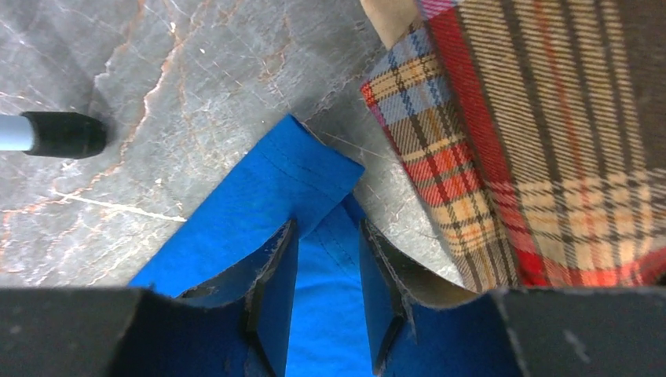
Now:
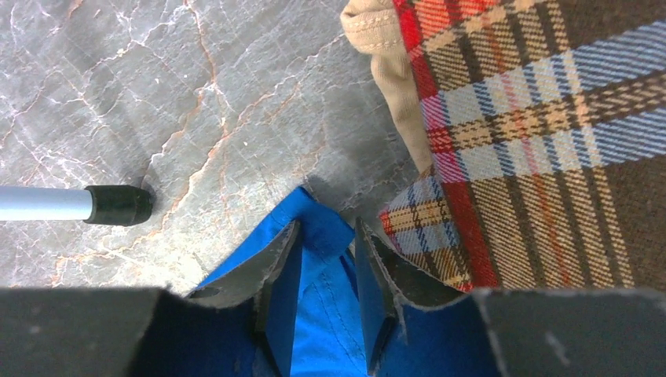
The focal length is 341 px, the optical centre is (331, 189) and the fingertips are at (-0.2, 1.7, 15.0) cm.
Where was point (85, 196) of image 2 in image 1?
[20, 128]
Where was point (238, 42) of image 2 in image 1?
out of view
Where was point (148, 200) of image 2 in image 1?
[99, 128]
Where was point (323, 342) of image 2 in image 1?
[313, 256]
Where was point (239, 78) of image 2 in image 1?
out of view
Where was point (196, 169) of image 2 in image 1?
[150, 87]
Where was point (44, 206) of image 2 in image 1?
out of view
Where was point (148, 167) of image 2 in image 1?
[93, 92]
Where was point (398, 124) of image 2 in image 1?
[367, 5]
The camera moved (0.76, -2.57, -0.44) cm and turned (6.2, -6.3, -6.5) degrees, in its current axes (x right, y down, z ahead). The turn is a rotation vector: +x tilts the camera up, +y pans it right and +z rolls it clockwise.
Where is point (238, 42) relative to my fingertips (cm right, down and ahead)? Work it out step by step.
Same point in image 1: out of view, so can't triangulate
Depth ≈ 14.6 cm
Right of the camera = (x − centre x) × depth / focal length = (238 − 331) × 14.6 / 341 = -4.0 cm
Down from the camera = (y − centre y) × depth / focal length = (42 − 189) × 14.6 / 341 = -6.3 cm
From the fingertips = (right, down, depth) − fingertips = (-4.0, -6.3, 14.6) − (-0.2, 1.7, 15.0) = (-3.8, -8.0, -0.4) cm
Would closing now pinch that exact spot? no
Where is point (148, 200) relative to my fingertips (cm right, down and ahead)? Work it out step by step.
Same point in image 1: (99, 128)
Lens distortion: small
Corrected for the turn = (99, 128) rotated by (-6.2, 6.3, 6.5) degrees = (159, 146)
Disparity in y = 146 − 200 = -54 px
Pixels from centre = 146 − 189 = -43 px
Depth = (focal length × move down − pixels from centre × move ahead) / disparity = (341 × (-2.57) − (-43) × (-0.44)) / (-54) = (-876.37 − 18.92) / (-54) = -895.29 / (-54) = 16.6 cm
Right of the camera = (x − centre x) × depth / focal length = (148 − 331) × 16.6 / 341 = -8.9 cm
Down from the camera = (y − centre y) × depth / focal length = (200 − 189) × 16.6 / 341 = 0.5 cm
From the fingertips = (right, down, depth) − fingertips = (-8.9, 0.5, 16.6) − (-0.2, 1.7, 15.0) = (-8.7, -1.2, 1.6) cm
Would closing now pinch that exact spot? no
